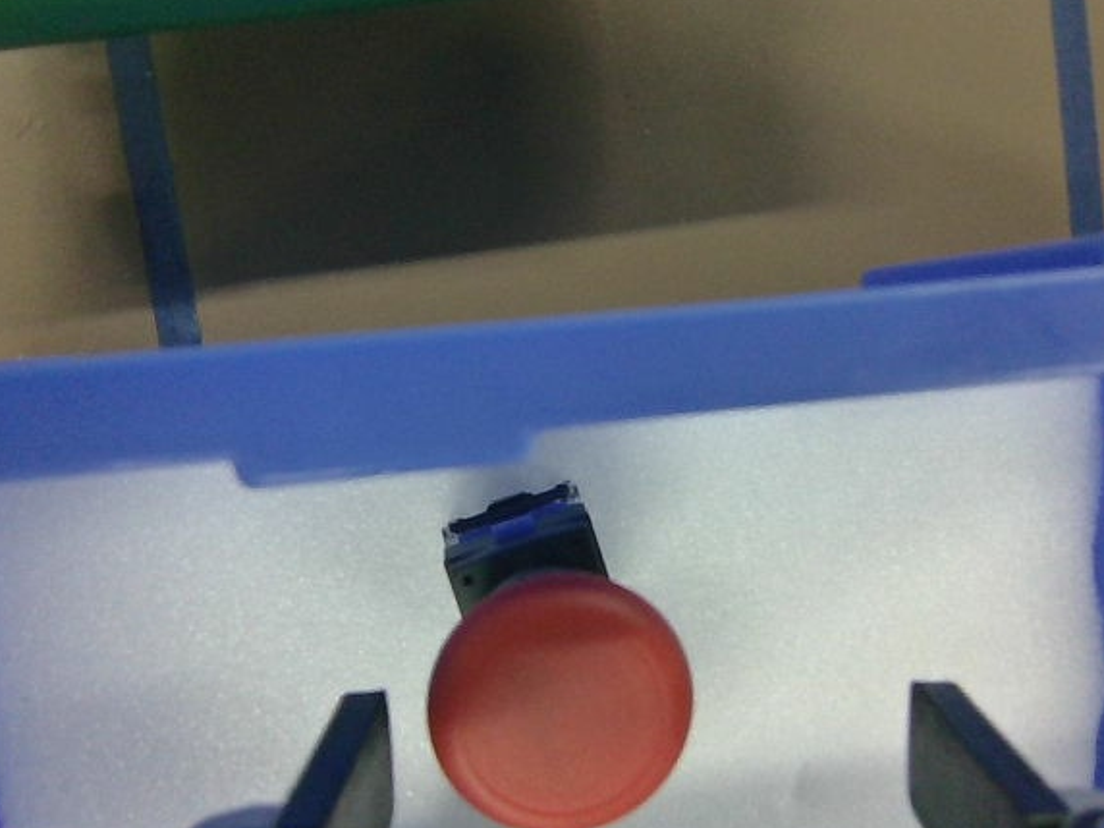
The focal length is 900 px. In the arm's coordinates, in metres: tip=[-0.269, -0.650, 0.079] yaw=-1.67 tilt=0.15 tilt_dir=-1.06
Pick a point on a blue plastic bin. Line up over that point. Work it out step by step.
Blue plastic bin: pixel (448, 396)
Spot straight below the gripper: (645, 711)
Gap right in the image ~ -0.031 m
Gap up in the image ~ 0.059 m
Image right, in the arm's axes = (cos(yaw), sin(yaw)) = (cos(-1.67), sin(-1.67)) = (-0.099, -0.995)
Image up, in the arm's axes = (-sin(yaw), cos(yaw)) = (0.995, -0.099)
Move = gap right * image right + gap up * image up = -0.031 * (-0.099, -0.995) + 0.059 * (0.995, -0.099) = (0.062, 0.025) m
Target = tip + move = (-0.269, -0.650) + (0.062, 0.025) = (-0.207, -0.625) m
Length of the move = sqrt(0.062**2 + 0.025**2) = 0.067 m
Lined up to begin with (within 0.02 m)? 0.067 >= 0.02, so no
